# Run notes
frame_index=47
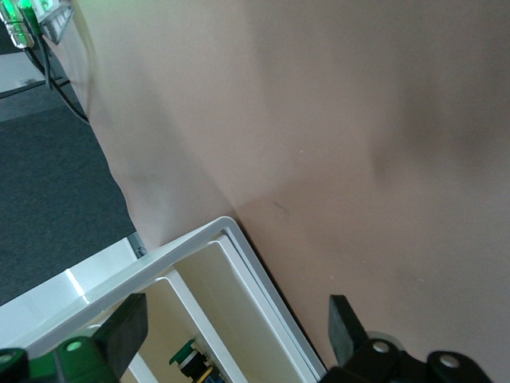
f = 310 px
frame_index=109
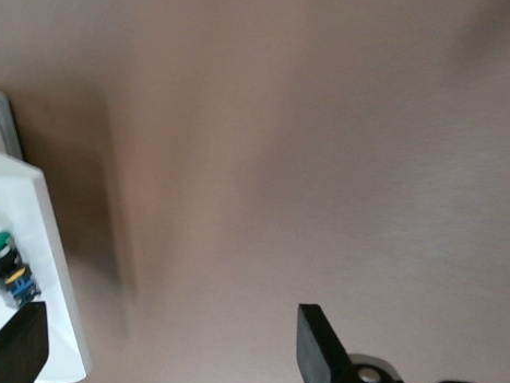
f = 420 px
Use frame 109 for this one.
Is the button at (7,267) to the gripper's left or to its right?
left
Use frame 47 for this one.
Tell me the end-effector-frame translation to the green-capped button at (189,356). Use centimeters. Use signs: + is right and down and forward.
(-7.4, 15.5, 20.2)
